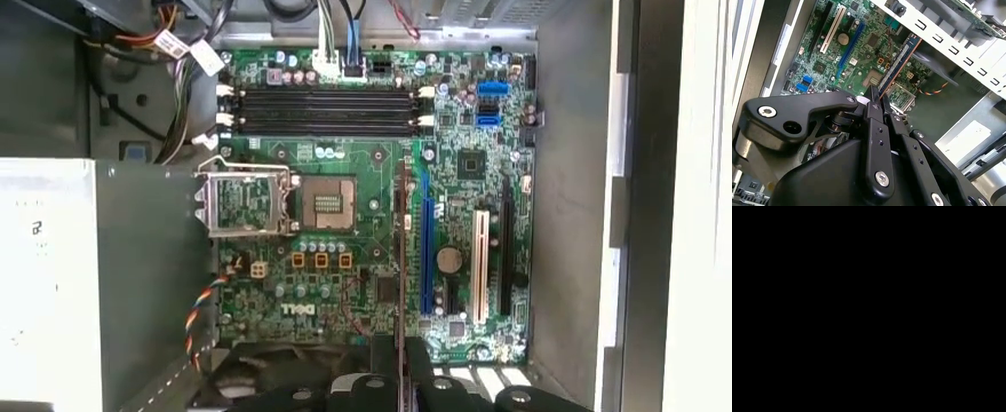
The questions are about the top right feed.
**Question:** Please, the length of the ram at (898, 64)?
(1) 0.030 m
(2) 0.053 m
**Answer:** (2) 0.053 m

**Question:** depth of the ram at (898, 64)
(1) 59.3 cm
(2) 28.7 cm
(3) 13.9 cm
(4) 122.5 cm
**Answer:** (3) 13.9 cm

